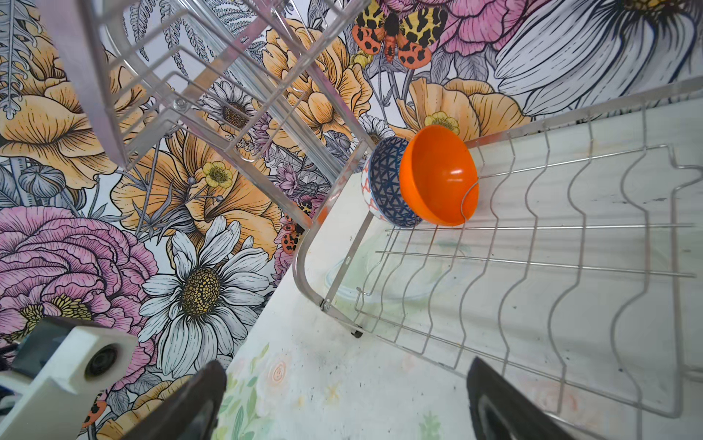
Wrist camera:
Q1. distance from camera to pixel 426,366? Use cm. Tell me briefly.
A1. Estimated at 27.6 centimetres.

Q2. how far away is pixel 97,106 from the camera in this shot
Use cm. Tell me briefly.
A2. 10.0 centimetres, roughly.

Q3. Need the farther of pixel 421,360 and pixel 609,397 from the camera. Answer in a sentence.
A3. Pixel 421,360 is the more distant one.

